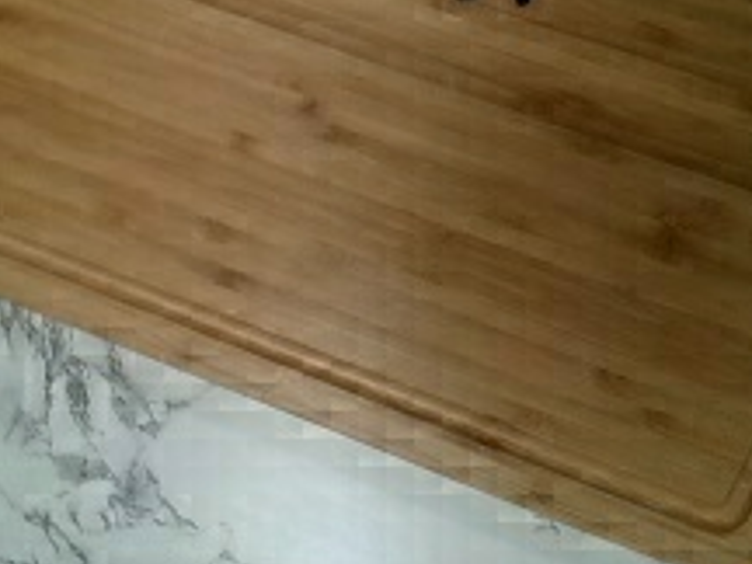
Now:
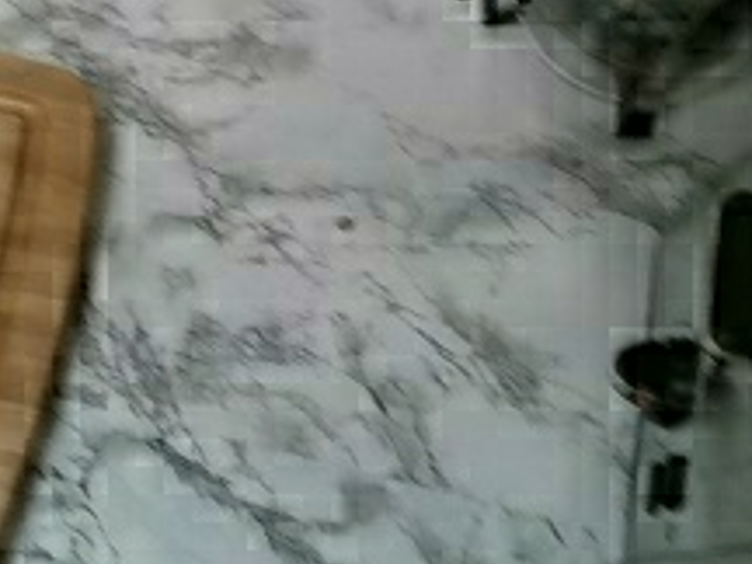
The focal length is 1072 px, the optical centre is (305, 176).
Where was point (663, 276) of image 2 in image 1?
out of view
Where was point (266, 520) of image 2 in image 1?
out of view
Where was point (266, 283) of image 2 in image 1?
out of view
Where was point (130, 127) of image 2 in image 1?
out of view
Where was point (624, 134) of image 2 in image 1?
out of view
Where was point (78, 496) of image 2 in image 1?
out of view
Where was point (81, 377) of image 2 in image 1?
out of view
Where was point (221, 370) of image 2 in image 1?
out of view
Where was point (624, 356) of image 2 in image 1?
out of view
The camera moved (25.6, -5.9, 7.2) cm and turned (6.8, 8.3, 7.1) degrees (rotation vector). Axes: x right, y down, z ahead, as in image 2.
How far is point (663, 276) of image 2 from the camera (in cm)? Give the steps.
Same point in image 1: out of view, so can't triangulate
Estimated depth ≈ 36.8 cm
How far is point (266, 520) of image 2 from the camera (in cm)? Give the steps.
Same point in image 1: out of view, so can't triangulate
Estimated depth ≈ 35.6 cm
